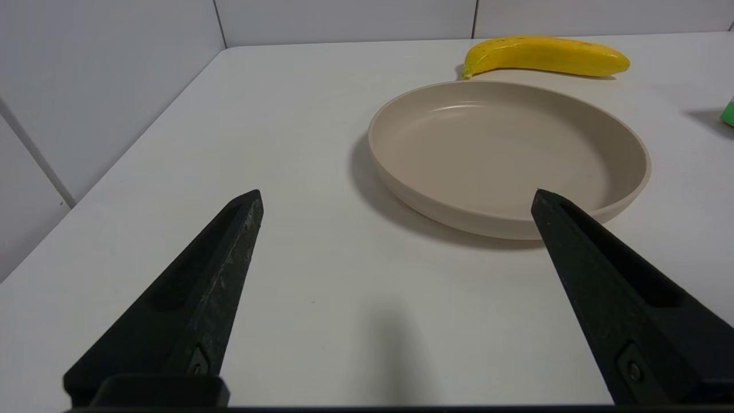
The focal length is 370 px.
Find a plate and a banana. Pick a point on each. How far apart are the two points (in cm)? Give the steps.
Plate: pixel (631, 189), depth ≈ 24.4 cm
Banana: pixel (545, 56), depth ≈ 46.0 cm
Difference across the image ≈ 18.2 cm
Depth difference = 46.0 − 24.4 = 21.6 cm
Straight-line distance = √(difference across the image² + depth difference²) = √(18.2² + 21.6²) = 28.2 cm
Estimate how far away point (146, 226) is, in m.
0.283
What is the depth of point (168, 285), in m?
0.080
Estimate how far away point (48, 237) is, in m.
0.278
